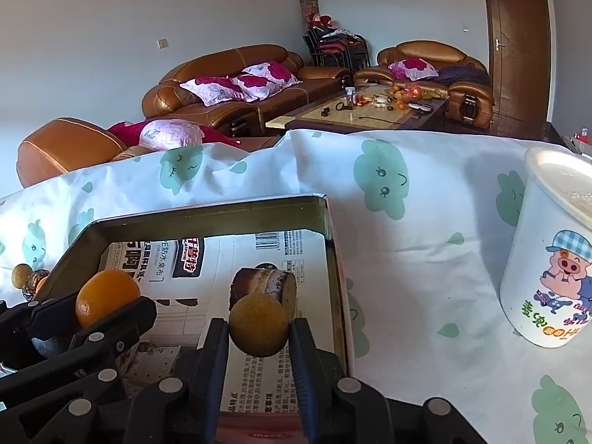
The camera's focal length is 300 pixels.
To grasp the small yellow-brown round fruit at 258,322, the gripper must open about 2.3cm.
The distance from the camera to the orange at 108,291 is 14.7cm.
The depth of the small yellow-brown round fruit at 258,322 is 11.4cm.
